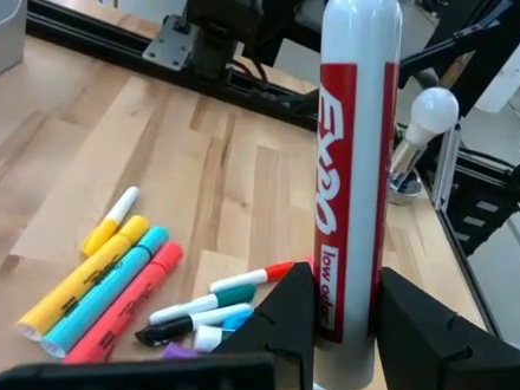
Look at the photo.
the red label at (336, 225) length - 2.5 in
